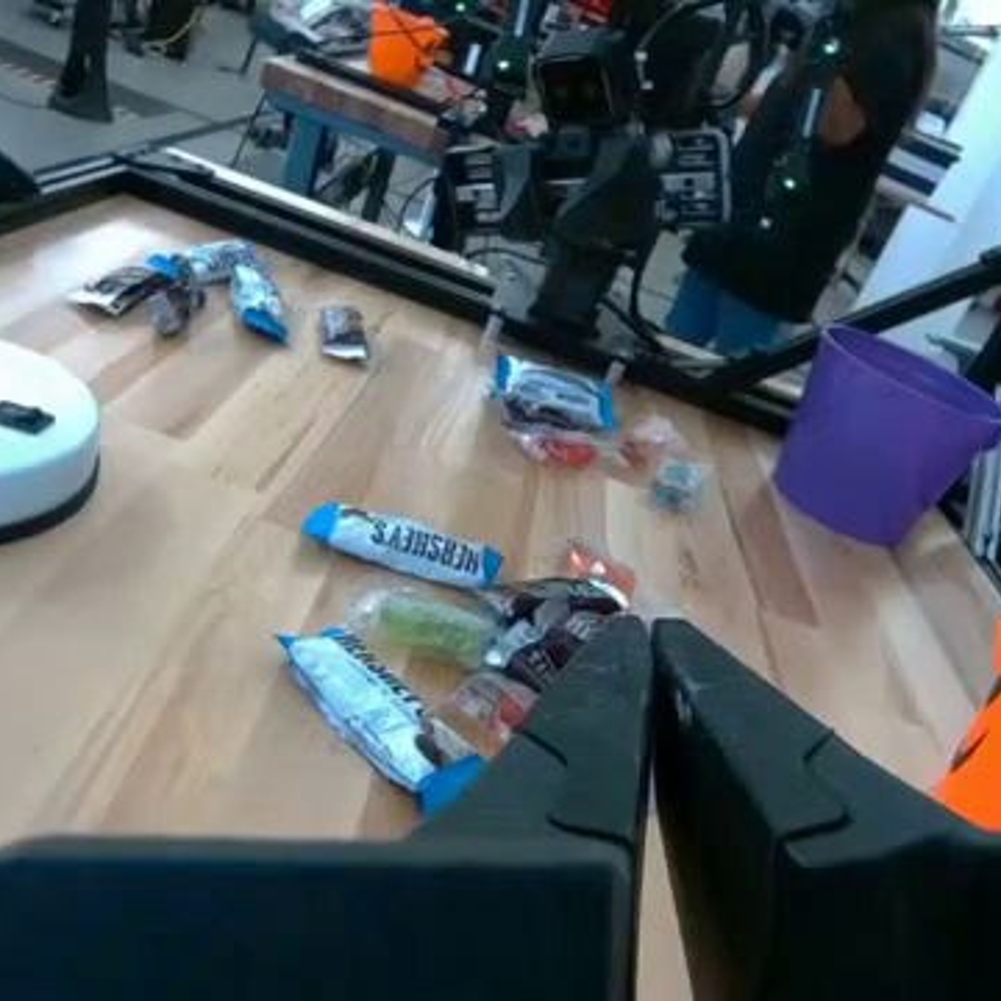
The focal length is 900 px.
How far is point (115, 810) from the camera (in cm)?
26.5
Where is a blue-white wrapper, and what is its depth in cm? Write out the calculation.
Position in the image: (365, 704)
Endpoints: (332, 727), (388, 672)
Span in the image = sqrt((388 - 332)**2 + (727 - 672)**2) = 78 px
Real span ~ 2.7 cm
Depth = focal length * real span / span in the image = 900 * 2.7 / 78 = 31.2 cm
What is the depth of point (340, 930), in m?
0.035
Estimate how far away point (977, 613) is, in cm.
62.5
